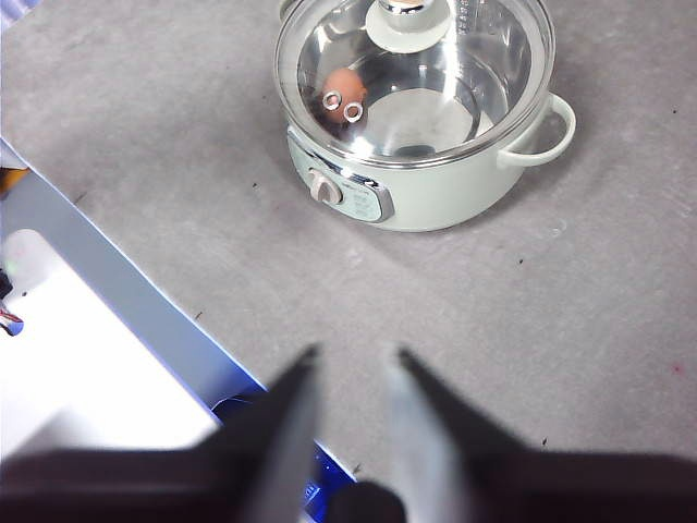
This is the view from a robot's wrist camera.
depth from camera for point (439, 269)
~490 millimeters
Does point (305, 32) fall at a range of less than 200 millimeters from the camera?
no
Figure out whether point (11, 37) or the pot at (425, 185) is nearer the camera.
the pot at (425, 185)
please estimate depth for point (425, 138)
~514 millimeters
How far from the pot at (425, 185) is point (11, 37)?
~678 millimeters
What depth does the camera see point (323, 368) at?
~467 millimeters
